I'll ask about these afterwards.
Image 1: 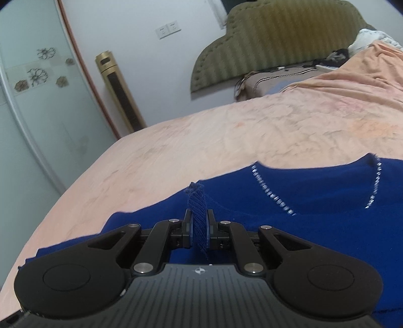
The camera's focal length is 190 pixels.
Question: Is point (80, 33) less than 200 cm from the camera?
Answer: yep

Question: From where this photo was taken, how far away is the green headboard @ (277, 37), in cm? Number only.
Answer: 103.0

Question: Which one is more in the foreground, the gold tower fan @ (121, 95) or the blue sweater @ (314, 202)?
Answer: blue sweater

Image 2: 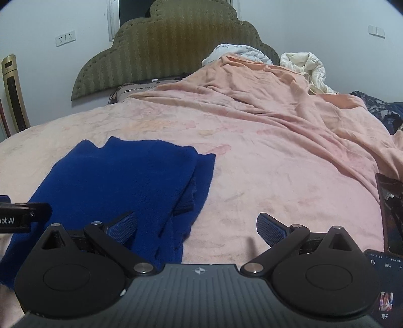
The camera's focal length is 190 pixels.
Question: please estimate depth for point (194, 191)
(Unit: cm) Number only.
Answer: 20.0

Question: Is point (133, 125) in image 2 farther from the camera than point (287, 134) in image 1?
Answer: yep

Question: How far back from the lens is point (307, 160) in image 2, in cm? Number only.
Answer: 25.9

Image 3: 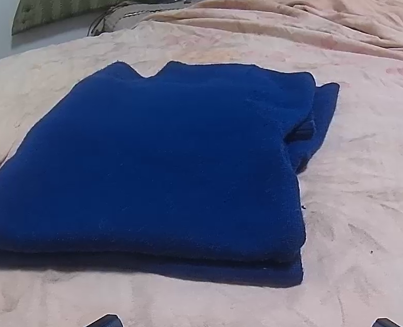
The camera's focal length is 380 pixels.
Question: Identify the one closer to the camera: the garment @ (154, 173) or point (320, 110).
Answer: garment @ (154, 173)

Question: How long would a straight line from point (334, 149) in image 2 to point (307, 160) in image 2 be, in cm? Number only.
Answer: 6.9

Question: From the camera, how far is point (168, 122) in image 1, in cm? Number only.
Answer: 69.2

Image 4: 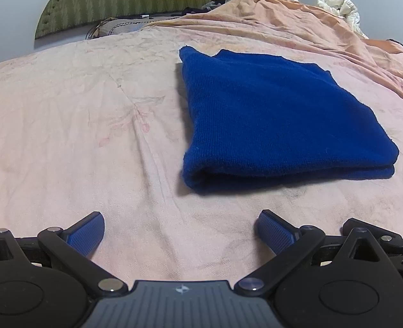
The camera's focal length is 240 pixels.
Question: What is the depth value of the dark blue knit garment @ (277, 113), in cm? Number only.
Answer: 19.4

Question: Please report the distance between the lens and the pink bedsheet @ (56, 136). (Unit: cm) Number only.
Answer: 21.2

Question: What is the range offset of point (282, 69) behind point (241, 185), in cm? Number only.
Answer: 10.8

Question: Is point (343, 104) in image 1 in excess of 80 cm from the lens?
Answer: nope

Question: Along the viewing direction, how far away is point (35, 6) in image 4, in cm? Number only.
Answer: 90.3

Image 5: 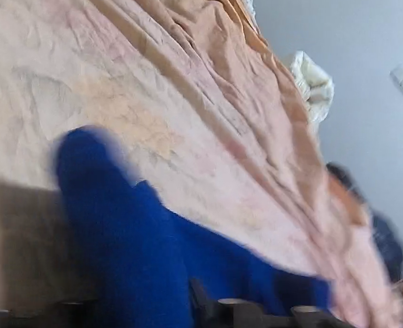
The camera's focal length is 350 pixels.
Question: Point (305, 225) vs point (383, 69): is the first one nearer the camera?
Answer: yep

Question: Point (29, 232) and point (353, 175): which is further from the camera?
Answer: point (353, 175)

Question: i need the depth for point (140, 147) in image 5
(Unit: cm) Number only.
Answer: 26.6

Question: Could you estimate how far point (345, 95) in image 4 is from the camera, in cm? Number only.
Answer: 23.1

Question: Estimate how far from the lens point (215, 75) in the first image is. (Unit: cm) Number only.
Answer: 122.5

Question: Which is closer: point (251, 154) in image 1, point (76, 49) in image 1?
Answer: point (251, 154) in image 1

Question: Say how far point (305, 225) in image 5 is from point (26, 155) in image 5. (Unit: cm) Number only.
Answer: 37.7

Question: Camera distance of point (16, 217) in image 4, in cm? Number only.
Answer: 13.2

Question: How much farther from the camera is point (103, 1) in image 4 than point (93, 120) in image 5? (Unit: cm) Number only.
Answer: 86.1

